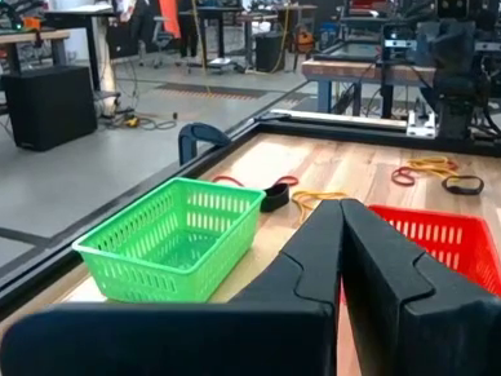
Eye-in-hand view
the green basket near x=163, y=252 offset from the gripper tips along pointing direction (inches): 10.5
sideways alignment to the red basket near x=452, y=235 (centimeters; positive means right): +12.9
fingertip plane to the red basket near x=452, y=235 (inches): 9.8
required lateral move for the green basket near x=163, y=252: left
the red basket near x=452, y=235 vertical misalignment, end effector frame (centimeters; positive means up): -15.9
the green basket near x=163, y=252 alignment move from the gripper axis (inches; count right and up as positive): (-6.1, -7.5)
